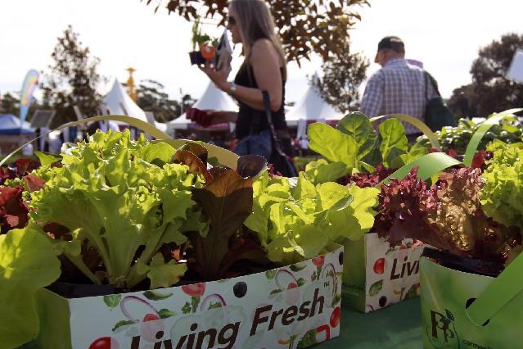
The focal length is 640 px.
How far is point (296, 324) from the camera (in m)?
1.384
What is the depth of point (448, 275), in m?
1.297
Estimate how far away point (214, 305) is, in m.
1.229
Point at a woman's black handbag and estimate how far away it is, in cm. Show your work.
Position in the image: (276, 146)
Edge pixels: (261, 90), (286, 176)
Apparent size = sqrt((286 - 261)**2 + (176 - 90)**2) = 90 px
True size ~ 41.9 cm
Distance = focal length * true size / apparent size = 640 * 41.9 / 90 = 298.0 cm
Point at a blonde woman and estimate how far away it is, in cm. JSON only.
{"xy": [256, 78], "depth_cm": 300.4}
